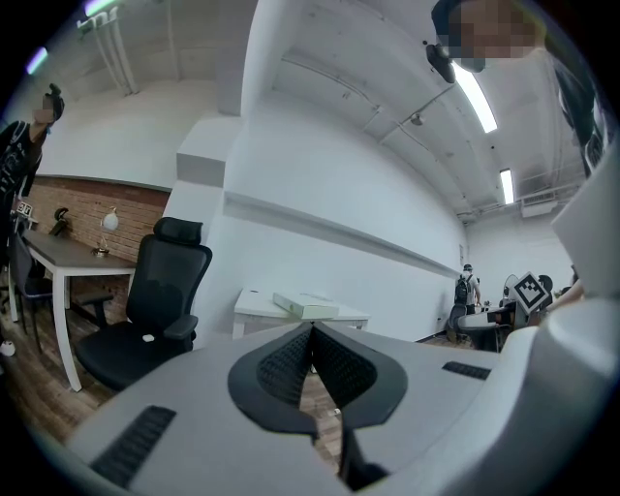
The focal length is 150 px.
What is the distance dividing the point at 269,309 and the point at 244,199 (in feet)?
3.02

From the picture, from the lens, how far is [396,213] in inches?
69.39

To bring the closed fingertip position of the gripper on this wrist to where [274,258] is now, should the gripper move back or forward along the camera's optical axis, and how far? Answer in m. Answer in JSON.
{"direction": "forward", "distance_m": 1.159}

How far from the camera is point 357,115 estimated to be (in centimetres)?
159.0

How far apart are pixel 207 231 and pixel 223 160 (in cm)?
52.7

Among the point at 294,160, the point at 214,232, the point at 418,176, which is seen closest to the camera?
the point at 214,232

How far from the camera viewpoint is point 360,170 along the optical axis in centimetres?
161.4

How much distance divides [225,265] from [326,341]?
1.25 meters

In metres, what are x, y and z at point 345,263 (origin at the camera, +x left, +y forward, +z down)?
(-0.370, 1.532, 0.156)

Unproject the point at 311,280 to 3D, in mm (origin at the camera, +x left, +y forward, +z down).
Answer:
(-7, 1369, 305)

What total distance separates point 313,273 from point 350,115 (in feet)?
7.24

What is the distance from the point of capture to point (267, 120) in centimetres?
123.5

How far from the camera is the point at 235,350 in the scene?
6.5cm

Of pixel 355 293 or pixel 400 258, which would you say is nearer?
pixel 355 293

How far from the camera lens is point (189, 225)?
788mm

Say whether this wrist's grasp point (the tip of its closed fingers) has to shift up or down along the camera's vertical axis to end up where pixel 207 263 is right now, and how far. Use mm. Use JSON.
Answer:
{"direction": "down", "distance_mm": 42}

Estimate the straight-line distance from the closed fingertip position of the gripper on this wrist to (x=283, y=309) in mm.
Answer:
693

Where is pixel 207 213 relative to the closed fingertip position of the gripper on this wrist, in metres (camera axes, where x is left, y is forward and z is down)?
(0.767, 0.827, -0.312)

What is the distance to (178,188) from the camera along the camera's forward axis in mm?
863

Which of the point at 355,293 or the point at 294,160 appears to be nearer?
the point at 294,160

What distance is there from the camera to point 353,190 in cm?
151.0

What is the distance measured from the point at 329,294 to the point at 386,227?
103.3 centimetres

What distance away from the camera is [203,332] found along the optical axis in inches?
37.76

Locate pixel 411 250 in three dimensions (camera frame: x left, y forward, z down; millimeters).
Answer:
(-1392, 1796, 27)

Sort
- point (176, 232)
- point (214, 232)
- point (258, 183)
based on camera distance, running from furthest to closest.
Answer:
point (258, 183) → point (214, 232) → point (176, 232)

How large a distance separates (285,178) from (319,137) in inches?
30.29
